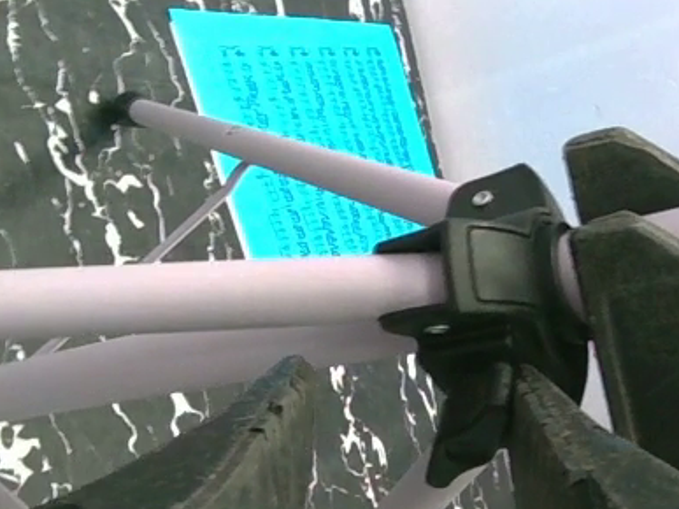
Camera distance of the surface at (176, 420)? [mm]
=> About 418 mm
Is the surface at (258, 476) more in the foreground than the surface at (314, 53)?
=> Yep
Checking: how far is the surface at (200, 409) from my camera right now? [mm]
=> About 433 mm
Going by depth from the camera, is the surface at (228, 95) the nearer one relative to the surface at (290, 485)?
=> Nope
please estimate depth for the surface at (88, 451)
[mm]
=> About 371 mm
